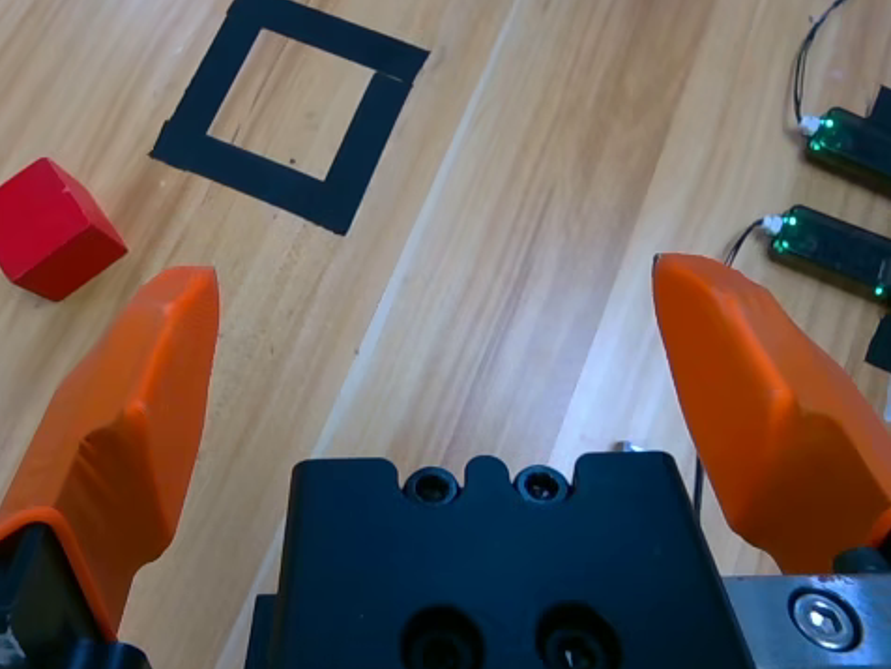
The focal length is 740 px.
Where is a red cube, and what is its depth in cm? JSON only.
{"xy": [49, 238], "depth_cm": 29.8}
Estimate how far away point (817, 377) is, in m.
0.10
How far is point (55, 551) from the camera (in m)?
0.08
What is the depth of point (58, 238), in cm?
29.8
